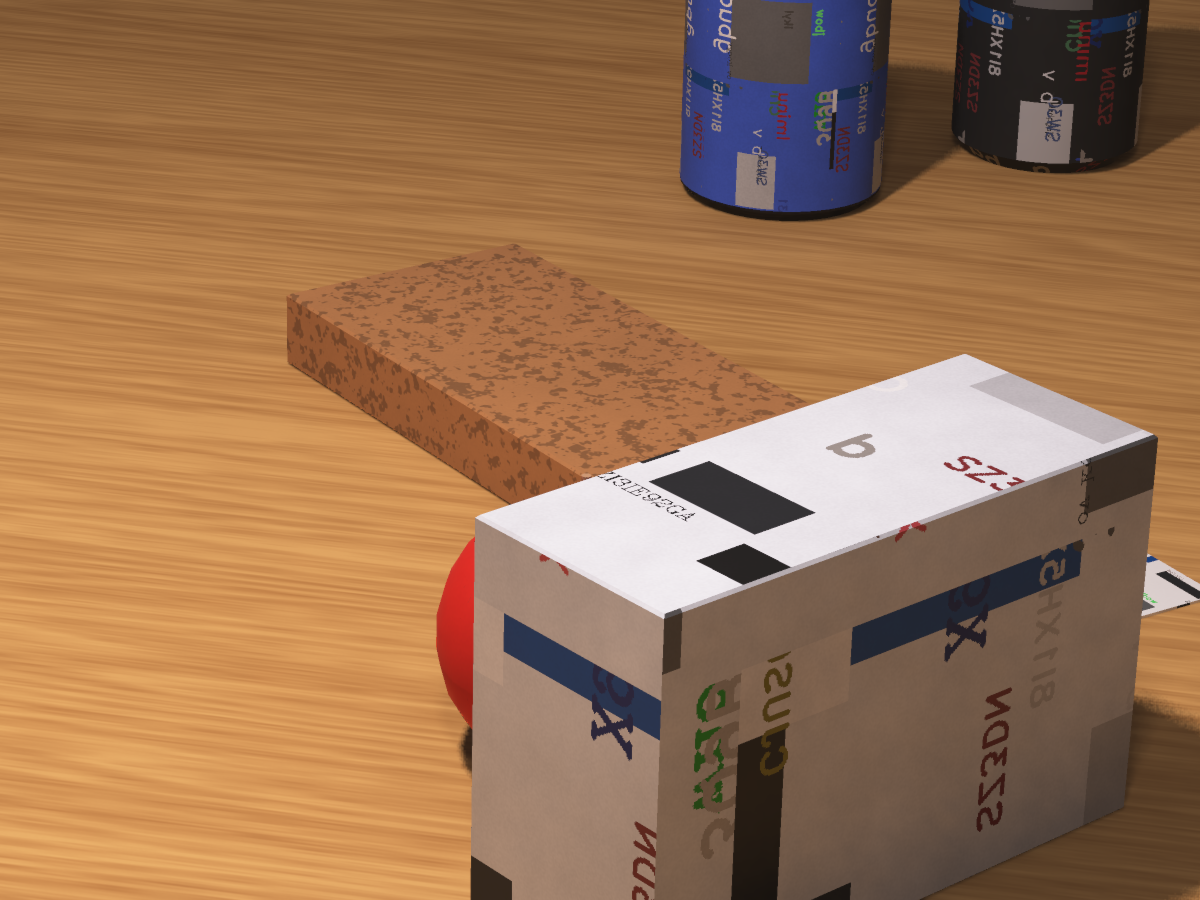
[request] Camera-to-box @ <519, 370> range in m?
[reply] approx. 1.15 m
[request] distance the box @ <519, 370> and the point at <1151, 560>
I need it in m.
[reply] approx. 0.20 m
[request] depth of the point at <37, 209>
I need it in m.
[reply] approx. 1.34 m
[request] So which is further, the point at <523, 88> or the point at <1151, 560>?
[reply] the point at <523, 88>
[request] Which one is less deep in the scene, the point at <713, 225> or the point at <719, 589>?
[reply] the point at <719, 589>
